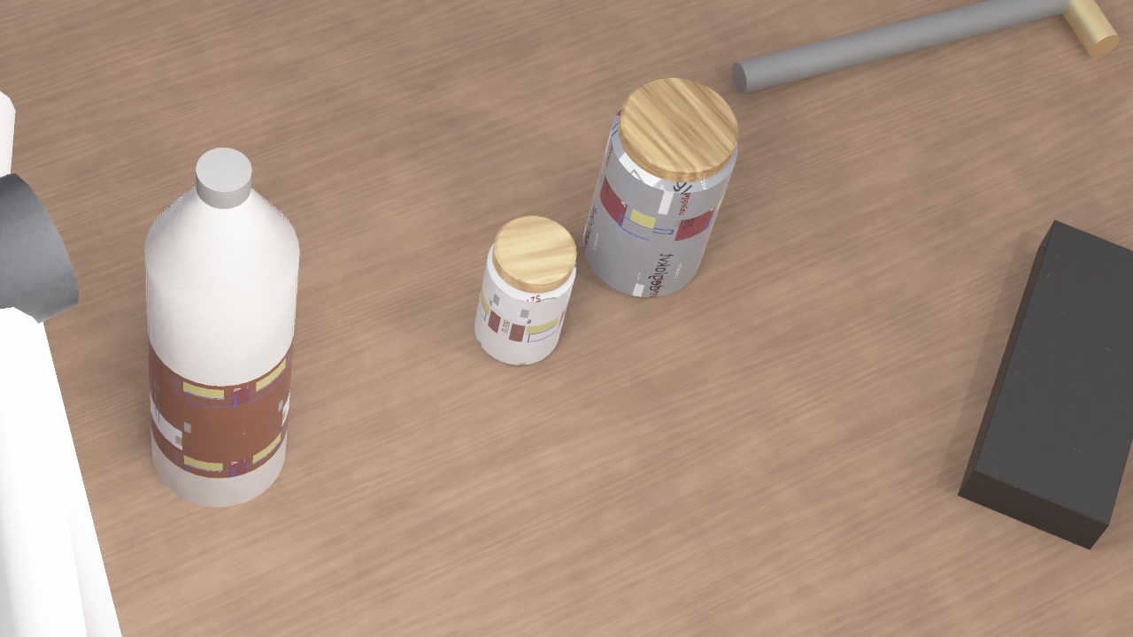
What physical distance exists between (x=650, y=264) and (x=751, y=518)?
191mm

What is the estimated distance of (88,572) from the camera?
970mm

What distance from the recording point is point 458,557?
139.8 cm

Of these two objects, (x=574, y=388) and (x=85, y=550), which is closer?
(x=85, y=550)

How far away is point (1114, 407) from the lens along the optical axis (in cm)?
149.2

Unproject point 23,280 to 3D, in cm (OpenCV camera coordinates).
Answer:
(-21.1, -1.5, 82.7)

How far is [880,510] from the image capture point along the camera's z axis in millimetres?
1464

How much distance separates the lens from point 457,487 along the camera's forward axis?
1.427 m

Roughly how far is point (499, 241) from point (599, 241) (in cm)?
11.5

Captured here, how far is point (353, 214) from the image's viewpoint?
1.534 m

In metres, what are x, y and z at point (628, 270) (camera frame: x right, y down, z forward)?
(0.043, -0.034, 1.501)

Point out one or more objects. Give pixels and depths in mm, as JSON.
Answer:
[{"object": "bottle", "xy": [220, 335], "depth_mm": 1218}]

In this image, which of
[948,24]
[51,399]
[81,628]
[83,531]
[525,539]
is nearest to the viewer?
[81,628]

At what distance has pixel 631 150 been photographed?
4.637ft

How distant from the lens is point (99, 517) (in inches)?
54.21

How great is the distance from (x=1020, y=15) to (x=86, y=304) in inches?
30.39

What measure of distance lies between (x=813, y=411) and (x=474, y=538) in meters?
0.265

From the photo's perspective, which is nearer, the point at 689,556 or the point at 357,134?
the point at 689,556
